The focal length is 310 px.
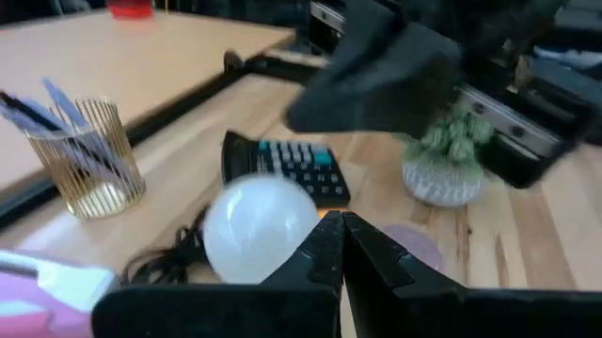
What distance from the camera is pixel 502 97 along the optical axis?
0.470ft

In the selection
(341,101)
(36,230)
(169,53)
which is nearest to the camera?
(341,101)

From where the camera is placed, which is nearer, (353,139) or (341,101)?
(341,101)

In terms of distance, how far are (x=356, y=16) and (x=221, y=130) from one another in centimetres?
33.7

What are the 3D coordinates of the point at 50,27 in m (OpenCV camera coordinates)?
(-0.754, -0.432, 0.898)

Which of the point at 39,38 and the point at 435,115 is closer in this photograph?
the point at 435,115

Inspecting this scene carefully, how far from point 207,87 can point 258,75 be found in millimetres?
128

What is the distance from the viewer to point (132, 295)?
0.110 feet

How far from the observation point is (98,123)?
0.918 feet

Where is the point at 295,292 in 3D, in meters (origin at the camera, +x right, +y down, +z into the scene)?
(-0.001, 0.013, 0.034)

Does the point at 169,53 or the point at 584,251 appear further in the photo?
the point at 169,53

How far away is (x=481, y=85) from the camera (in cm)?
14.9

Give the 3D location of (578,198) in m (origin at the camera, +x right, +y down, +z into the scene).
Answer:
(0.339, 0.032, 0.370)

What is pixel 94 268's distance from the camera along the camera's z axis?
0.228 m

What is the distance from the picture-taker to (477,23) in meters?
0.149

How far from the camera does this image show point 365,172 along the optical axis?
1.298 ft

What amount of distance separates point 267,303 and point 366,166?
383 millimetres

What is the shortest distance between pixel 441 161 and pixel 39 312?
13.69 inches

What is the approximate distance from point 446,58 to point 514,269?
0.817 feet

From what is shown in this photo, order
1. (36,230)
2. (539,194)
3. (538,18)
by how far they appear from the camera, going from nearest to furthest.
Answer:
(538,18), (36,230), (539,194)

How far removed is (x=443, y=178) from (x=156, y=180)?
1.065 ft

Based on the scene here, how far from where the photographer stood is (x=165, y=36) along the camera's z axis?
2.899 ft

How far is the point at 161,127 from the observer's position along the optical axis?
0.452 m
